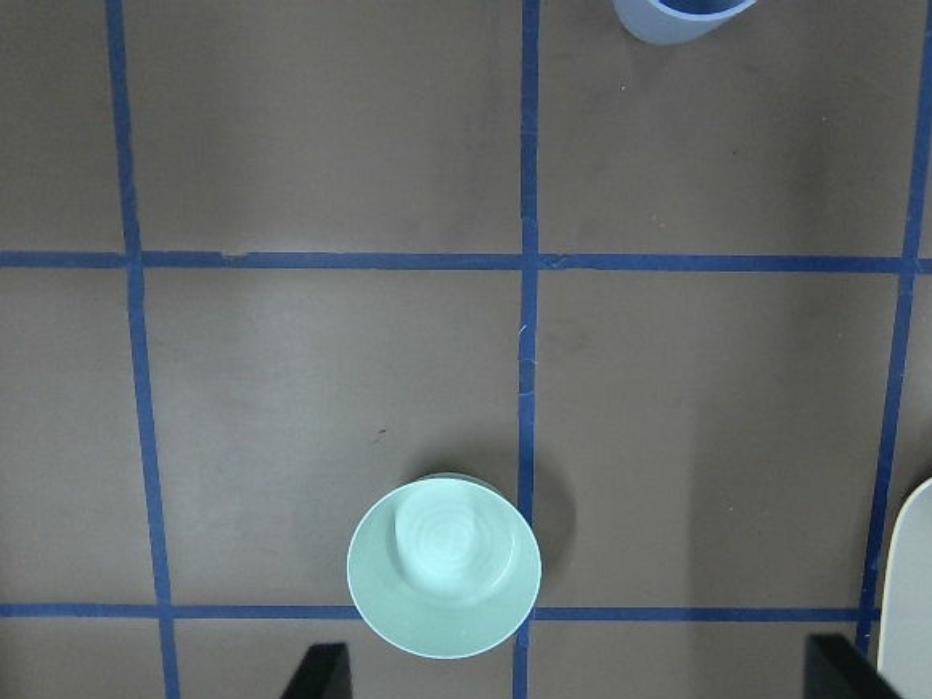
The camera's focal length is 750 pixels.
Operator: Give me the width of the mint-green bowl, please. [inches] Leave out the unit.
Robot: 4.6
